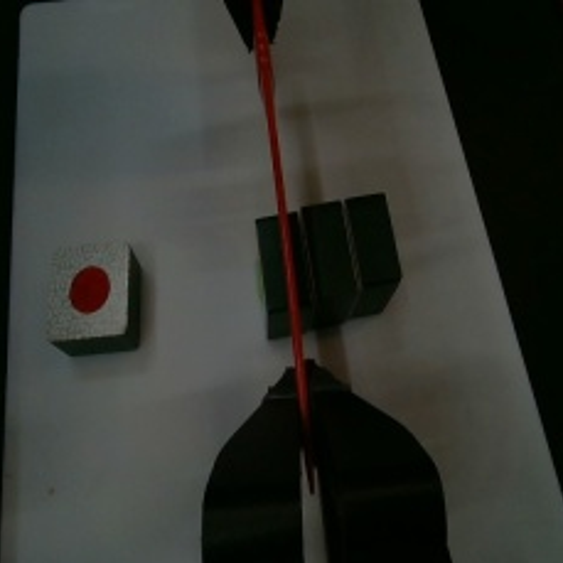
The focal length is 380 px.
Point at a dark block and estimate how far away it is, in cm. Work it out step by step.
Position in the image: (377, 256)
Endpoints: (356, 256), (397, 253)
Size in pixels = √((397 - 356)² + (256 - 253)²) = 41 px
Physical size ≈ 1.7 cm
Distance from the camera = focal length × physical size / size in pixels = 380 × 1.7 / 41 = 15.8 cm
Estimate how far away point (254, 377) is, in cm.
18.0
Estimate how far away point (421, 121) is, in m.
0.220
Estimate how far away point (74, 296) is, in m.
0.166
